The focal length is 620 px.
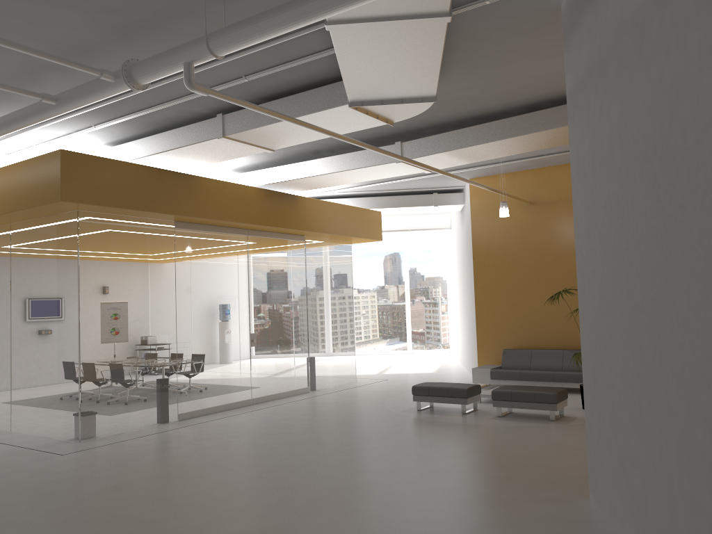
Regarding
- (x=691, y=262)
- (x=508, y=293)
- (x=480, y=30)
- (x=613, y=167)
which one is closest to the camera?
(x=691, y=262)

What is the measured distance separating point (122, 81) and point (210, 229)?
5.10 metres

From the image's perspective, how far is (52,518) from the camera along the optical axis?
5.46m

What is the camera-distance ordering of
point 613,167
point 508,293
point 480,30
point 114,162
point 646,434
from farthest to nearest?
point 508,293, point 114,162, point 480,30, point 613,167, point 646,434

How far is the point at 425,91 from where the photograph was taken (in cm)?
680

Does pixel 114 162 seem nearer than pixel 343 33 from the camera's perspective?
No

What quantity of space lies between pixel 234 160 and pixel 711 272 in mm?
9274

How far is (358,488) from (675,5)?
4779mm

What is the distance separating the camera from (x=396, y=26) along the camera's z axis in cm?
518

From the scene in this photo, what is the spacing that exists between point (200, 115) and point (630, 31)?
604 centimetres

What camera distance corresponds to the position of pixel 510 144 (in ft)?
29.8

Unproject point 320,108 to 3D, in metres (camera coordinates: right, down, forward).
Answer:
(-0.43, -1.89, 7.36)

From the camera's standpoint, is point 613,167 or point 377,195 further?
point 377,195

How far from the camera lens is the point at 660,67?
12.0 feet

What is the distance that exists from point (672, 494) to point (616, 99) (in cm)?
266

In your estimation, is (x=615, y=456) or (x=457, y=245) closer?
(x=615, y=456)

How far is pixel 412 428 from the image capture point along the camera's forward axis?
878 centimetres

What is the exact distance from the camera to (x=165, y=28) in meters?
5.92

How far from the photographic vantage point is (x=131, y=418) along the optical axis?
367 inches

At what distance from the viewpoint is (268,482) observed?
20.8 feet

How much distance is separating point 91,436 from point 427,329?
14307 millimetres

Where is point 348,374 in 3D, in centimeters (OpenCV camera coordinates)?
(-17, 245, 1405)

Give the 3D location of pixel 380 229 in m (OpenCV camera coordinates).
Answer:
(0.59, -0.90, 14.66)
